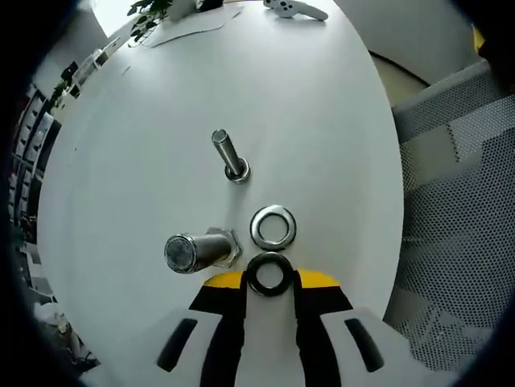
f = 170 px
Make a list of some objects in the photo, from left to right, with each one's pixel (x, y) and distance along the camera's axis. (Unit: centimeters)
- large silver bolt: [183, 253]; 6.7 cm
- large silver bolt: [237, 169]; 12.1 cm
- silver metal washer: [243, 162]; 13.1 cm
- silver metal washer: [280, 210]; 13.5 cm

